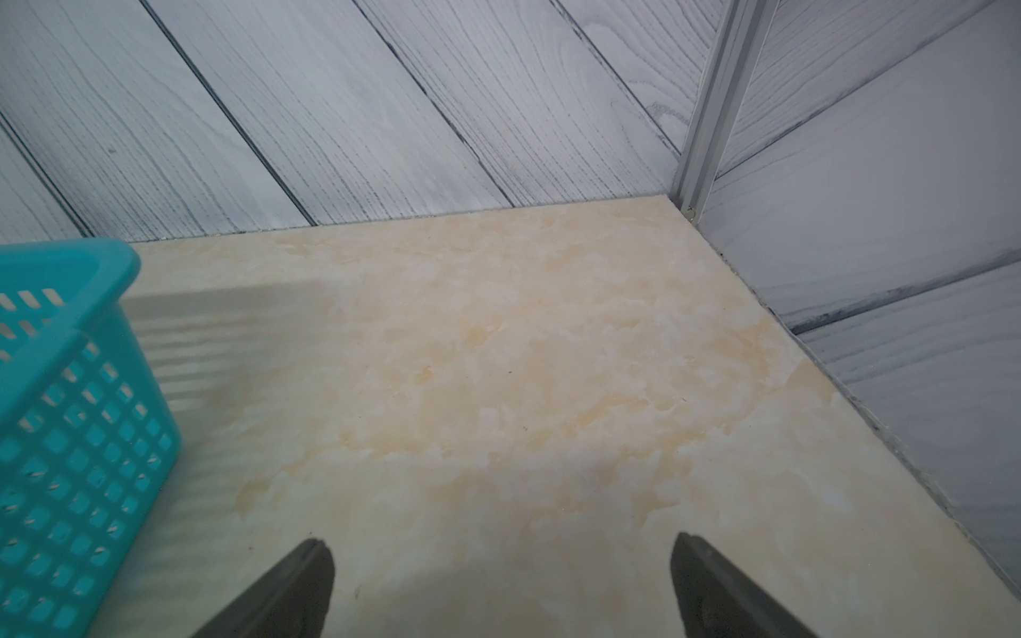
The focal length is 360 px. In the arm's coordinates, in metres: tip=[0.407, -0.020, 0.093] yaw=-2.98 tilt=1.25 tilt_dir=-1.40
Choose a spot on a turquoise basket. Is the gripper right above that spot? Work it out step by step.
Turquoise basket: pixel (90, 439)
Where the gripper would land: (511, 610)
Gap right in the picture ≈ -0.176 m
Gap up in the picture ≈ 0.046 m
Picture right, in the arm's axes = (cos(yaw), sin(yaw)) = (cos(-2.98), sin(-2.98)) = (-0.987, -0.161)
Picture up, in the arm's axes = (-sin(yaw), cos(yaw)) = (0.161, -0.987)
Move = gap right * picture right + gap up * picture up = -0.176 * (-0.987, -0.161) + 0.046 * (0.161, -0.987) = (0.181, -0.017) m
Goal = tip + move = (0.407, -0.020) + (0.181, -0.017) = (0.588, -0.037) m
Distance to move = sqrt(0.181^2 + (-0.017)^2) = 0.182 m
Lined up (within 0.02 m)? 0.182 >= 0.02, so no
